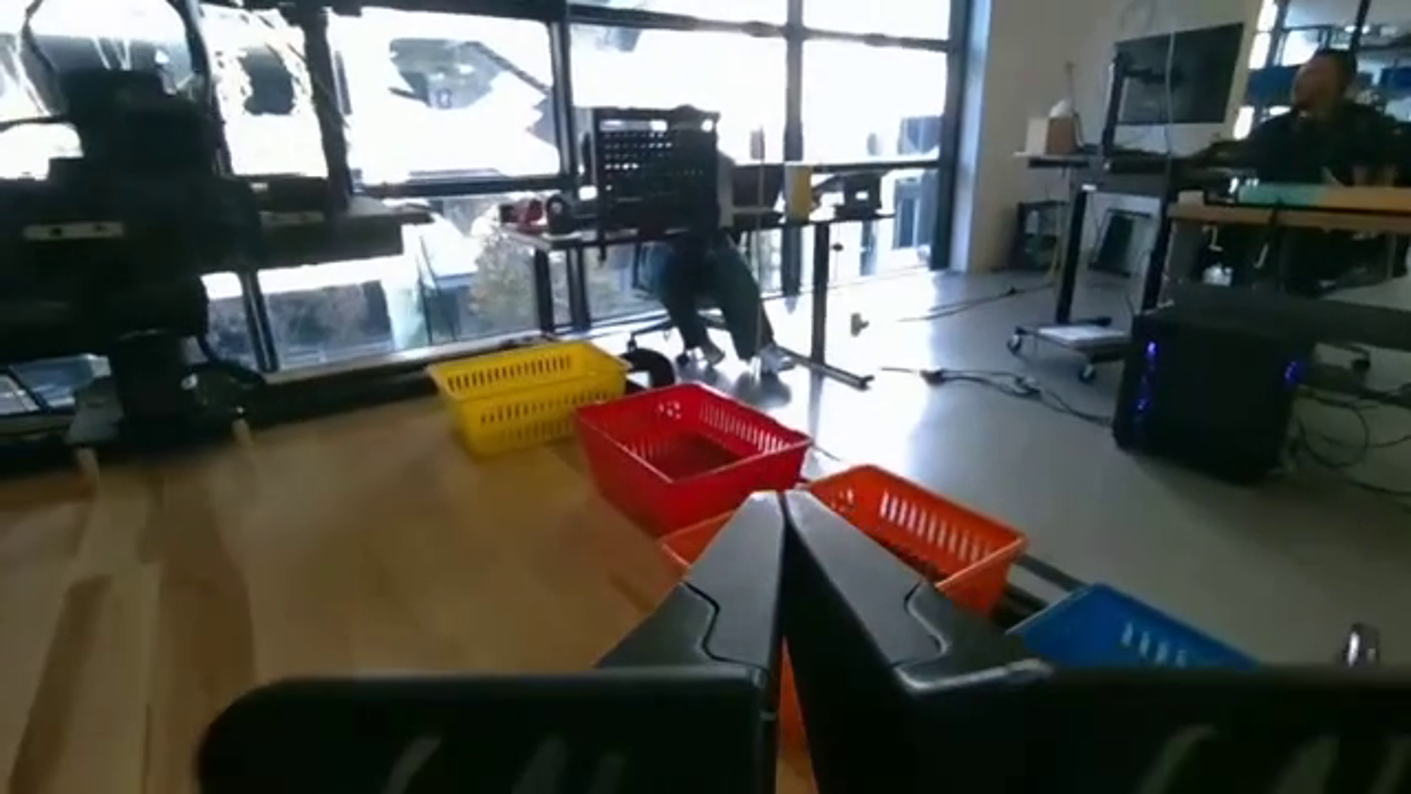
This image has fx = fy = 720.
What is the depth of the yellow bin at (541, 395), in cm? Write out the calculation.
Physical size ≈ 14.4 cm
Edges: (453, 411), (625, 379)
Size in the image = √((625 - 453)² + (411 - 379)²) = 175 px
Depth = focal length · physical size / size in the image = 720 · 14.4 / 175 = 59.2 cm
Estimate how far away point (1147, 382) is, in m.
2.56
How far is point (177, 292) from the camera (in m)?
0.58
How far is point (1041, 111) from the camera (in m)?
5.47
